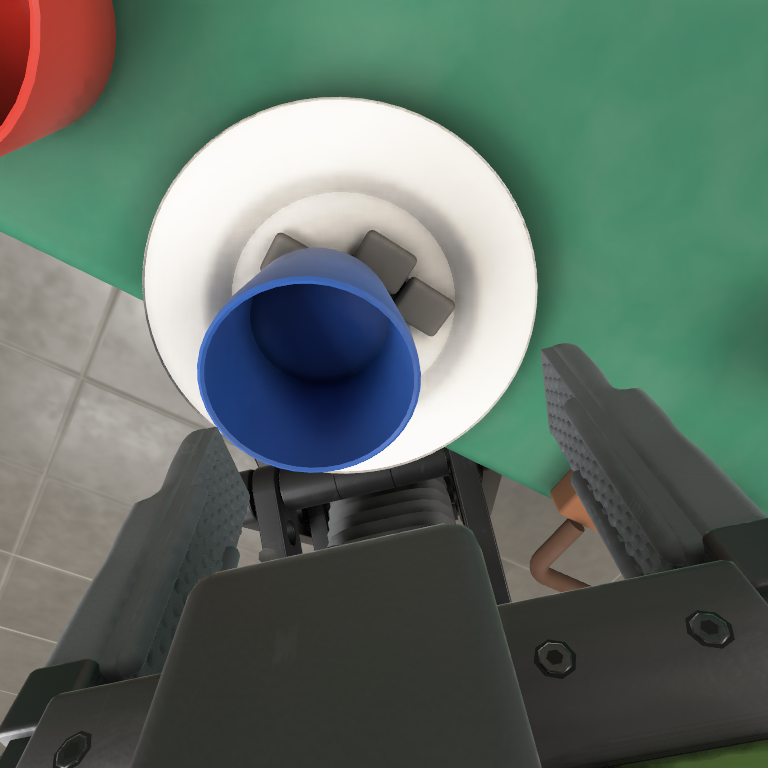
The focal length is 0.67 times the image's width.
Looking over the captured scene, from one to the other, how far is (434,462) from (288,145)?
0.320m

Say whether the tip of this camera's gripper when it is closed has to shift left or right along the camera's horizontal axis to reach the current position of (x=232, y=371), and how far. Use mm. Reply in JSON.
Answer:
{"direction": "left", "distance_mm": 68}

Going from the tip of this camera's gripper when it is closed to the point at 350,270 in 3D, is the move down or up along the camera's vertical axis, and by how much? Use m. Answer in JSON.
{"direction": "up", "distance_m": 0.057}

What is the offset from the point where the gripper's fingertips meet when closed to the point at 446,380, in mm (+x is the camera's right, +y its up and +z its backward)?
(33, 15, -125)

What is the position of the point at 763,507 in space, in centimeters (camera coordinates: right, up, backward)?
(25.8, -8.4, -35.9)

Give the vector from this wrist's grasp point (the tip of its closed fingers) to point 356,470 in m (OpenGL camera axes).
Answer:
(-0.016, -0.037, -0.145)

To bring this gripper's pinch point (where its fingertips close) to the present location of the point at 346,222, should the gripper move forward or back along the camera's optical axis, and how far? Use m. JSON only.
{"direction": "forward", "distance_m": 0.091}

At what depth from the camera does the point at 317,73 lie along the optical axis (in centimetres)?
22.4

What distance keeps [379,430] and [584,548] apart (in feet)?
4.690

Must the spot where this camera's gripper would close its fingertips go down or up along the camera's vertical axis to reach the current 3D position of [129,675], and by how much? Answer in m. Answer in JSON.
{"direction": "down", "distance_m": 0.038}

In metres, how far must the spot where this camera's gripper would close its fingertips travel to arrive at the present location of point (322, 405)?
0.108

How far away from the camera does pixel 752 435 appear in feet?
1.079

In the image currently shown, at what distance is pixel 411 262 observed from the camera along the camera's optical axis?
9.96 inches

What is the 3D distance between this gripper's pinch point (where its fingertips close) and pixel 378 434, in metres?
0.071

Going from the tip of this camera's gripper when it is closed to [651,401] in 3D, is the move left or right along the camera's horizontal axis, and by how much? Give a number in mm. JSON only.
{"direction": "right", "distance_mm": 57}

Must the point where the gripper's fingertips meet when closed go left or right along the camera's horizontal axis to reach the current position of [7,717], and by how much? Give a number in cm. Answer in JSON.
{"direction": "left", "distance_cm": 6.0}

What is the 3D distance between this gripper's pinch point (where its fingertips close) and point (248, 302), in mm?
121

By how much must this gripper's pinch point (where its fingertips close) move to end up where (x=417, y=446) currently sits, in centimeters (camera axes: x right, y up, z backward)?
(1.8, -2.3, -14.0)

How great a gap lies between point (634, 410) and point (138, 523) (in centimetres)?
11.3

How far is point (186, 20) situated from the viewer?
0.698 feet
